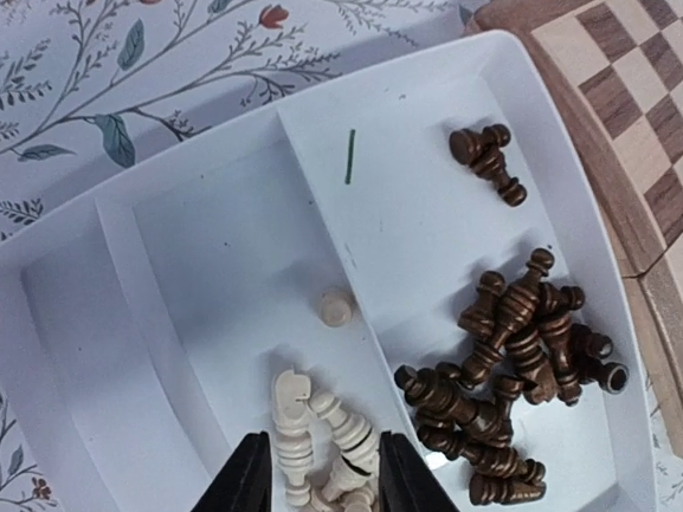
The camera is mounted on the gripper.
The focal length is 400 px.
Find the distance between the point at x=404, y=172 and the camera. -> 172 millimetres.
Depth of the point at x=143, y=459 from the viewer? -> 164 millimetres.
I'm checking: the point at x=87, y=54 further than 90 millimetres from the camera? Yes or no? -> Yes.
